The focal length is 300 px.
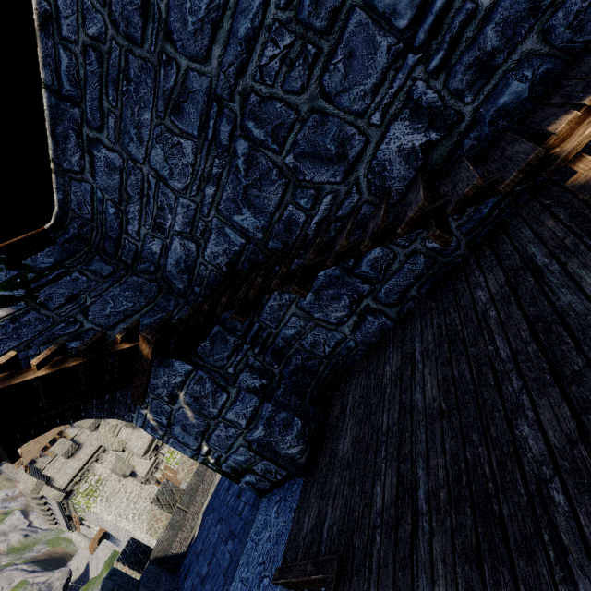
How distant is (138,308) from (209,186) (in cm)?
246

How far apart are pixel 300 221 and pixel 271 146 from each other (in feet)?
3.19

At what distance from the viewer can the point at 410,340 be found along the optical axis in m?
3.76

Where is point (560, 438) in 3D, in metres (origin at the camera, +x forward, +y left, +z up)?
(1.59, -1.43, -0.77)

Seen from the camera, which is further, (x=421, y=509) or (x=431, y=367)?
(x=431, y=367)

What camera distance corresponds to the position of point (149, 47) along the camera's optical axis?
132 inches

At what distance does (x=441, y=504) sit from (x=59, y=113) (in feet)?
20.7

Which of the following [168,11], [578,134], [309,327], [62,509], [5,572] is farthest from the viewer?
[5,572]

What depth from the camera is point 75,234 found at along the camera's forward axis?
5348 millimetres

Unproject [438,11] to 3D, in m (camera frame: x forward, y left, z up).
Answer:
(2.53, -1.22, 2.43)

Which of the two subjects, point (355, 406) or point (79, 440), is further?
point (79, 440)

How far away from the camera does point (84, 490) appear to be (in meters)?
29.2

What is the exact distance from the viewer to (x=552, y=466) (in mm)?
1553

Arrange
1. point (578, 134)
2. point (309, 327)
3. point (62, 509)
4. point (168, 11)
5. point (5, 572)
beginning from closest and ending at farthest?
point (578, 134) < point (168, 11) < point (309, 327) < point (62, 509) < point (5, 572)

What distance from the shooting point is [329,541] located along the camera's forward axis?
2.99m

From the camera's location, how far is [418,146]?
10.2 feet

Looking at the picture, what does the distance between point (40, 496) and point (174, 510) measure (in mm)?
27348

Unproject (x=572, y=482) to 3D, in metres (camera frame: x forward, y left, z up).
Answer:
(1.44, -1.35, -0.91)

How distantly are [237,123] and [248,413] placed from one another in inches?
154

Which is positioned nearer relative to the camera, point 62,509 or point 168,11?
point 168,11

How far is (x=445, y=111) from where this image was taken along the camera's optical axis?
2889 mm

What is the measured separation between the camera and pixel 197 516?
12422 millimetres

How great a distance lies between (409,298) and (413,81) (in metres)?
2.53
